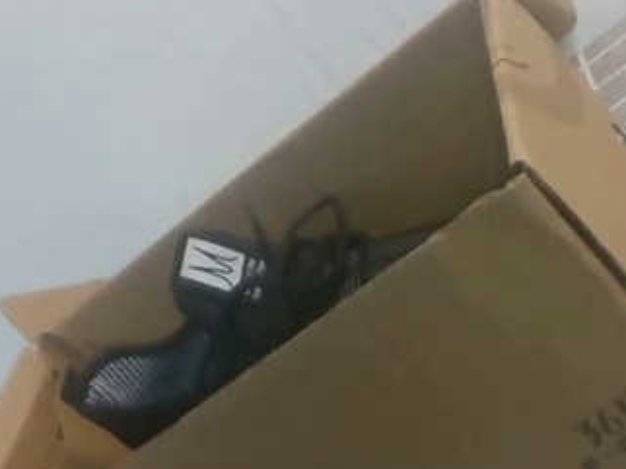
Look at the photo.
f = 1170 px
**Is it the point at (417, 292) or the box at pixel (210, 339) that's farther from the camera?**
the box at pixel (210, 339)

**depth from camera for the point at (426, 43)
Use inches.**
21.8 inches

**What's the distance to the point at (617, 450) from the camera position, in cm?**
40.8 centimeters

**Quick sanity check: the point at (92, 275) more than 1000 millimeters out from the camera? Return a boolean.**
false

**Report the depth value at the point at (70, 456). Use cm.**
59.1 centimeters

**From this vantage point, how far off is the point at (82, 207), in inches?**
32.1 inches

